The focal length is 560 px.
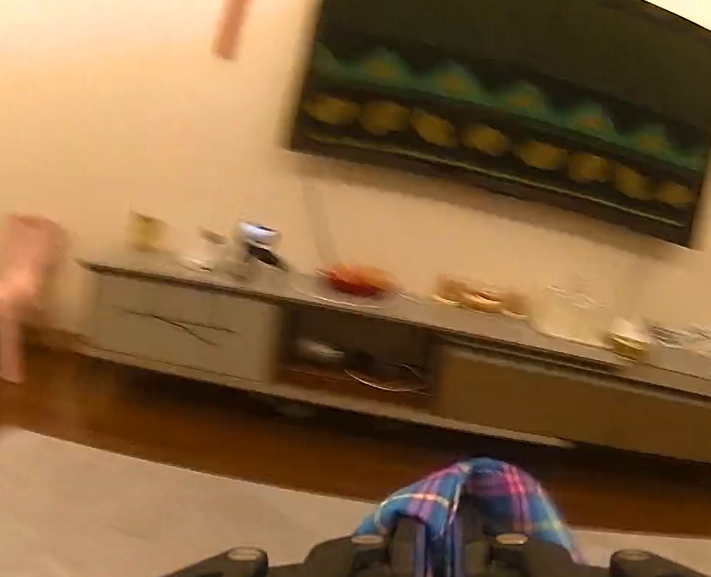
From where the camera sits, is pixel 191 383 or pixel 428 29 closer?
pixel 428 29

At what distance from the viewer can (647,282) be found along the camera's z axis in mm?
1845

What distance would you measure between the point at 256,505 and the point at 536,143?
1.503 meters

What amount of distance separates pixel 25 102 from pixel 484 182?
72.50 inches

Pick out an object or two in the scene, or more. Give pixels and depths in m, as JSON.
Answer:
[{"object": "grey table", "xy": [61, 515], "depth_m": 0.446}, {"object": "long low cabinet", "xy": [435, 365], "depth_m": 1.603}, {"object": "wall screen", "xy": [510, 89], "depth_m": 1.662}, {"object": "pink chair", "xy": [9, 306], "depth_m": 1.799}]

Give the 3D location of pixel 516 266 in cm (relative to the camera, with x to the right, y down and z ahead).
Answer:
(54.9, -8.4, 187.1)

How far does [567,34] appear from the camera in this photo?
161.1 cm

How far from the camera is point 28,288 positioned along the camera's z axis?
6.259 ft

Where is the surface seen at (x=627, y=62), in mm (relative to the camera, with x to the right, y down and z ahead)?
(860, -799, 1611)

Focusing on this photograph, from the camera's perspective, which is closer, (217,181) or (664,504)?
(664,504)

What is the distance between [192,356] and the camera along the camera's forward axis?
164.2 centimetres

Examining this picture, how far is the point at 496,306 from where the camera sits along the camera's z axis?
5.955 feet

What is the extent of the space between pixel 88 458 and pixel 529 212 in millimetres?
1623

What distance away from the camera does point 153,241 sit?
195.9 centimetres

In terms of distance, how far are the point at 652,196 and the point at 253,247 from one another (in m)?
1.313

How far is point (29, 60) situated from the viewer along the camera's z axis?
189.5 centimetres

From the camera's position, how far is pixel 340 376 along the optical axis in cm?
167.8
